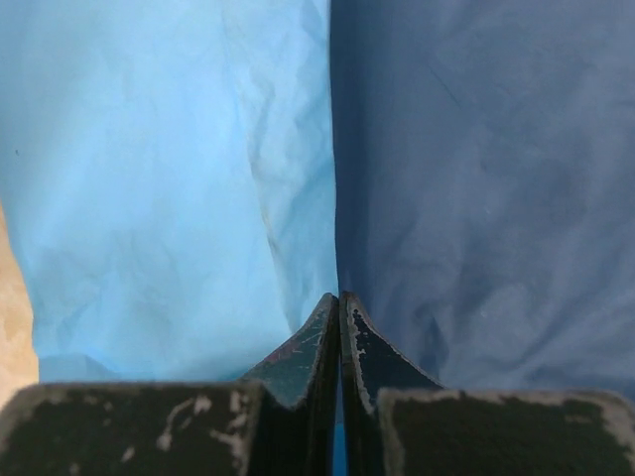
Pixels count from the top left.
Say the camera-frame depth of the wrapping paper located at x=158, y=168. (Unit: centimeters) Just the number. 21.2
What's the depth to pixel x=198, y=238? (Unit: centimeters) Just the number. 21.9
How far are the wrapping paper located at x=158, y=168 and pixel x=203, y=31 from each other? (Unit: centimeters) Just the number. 6.6
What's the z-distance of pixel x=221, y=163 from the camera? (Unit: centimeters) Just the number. 20.8
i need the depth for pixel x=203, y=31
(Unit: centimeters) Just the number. 19.6
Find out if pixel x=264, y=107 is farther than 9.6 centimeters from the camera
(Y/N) Y.
